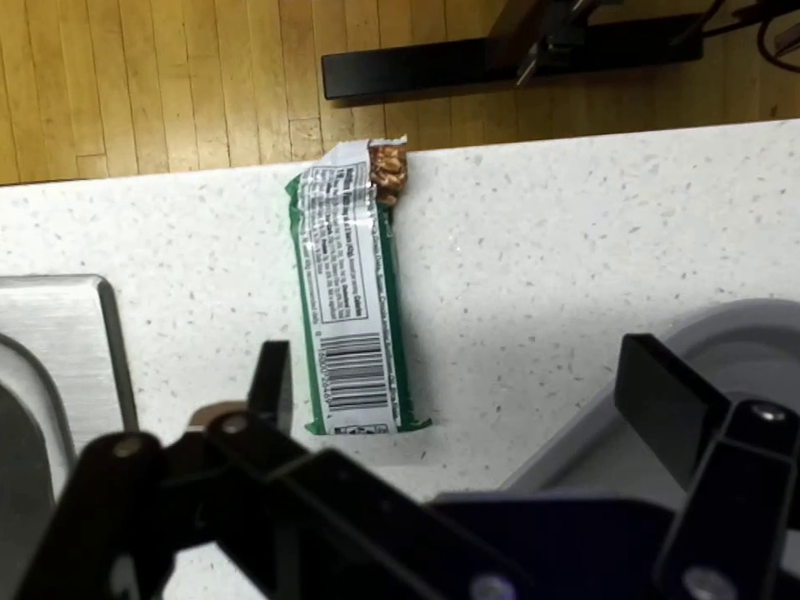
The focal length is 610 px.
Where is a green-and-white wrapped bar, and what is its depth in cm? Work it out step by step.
Pixel: (347, 309)
Edge pixels: (343, 142), (369, 434)
Size in the image = sqrt((369 - 343)^2 + (434 - 142)^2) = 293 px
True size ≈ 12.3 cm
Distance = focal length * true size / size in the image = 610 * 12.3 / 293 = 25.6 cm
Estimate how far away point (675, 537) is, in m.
0.076
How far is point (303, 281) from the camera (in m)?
0.249
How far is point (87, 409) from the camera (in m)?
0.284
